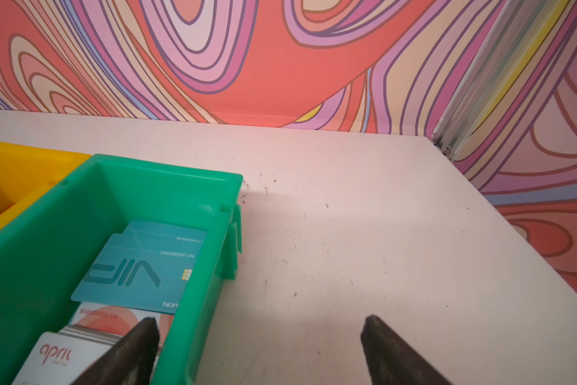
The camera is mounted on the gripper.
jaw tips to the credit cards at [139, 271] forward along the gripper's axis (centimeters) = 6.8
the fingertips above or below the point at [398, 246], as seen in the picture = below
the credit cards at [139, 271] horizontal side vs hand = left
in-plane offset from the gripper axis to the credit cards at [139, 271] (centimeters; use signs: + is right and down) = (-9.0, 3.4)
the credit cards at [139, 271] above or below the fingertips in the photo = above
